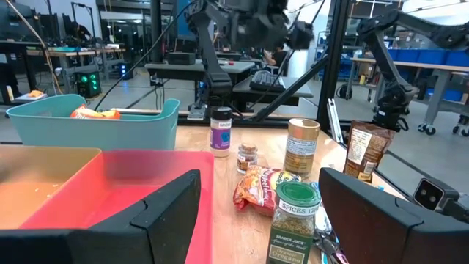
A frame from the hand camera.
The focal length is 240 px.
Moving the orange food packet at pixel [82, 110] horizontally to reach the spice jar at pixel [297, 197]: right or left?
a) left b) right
b) right
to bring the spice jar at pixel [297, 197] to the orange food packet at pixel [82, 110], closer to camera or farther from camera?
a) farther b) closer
a) farther
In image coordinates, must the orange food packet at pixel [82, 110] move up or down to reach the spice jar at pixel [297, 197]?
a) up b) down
b) down
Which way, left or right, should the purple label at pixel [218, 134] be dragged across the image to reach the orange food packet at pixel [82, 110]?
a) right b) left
b) left
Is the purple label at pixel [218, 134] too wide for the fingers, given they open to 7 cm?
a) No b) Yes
a) No
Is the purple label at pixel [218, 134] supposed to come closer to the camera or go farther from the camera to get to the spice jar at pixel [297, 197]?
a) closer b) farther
a) closer
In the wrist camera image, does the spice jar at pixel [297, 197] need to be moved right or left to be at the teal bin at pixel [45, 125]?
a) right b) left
b) left
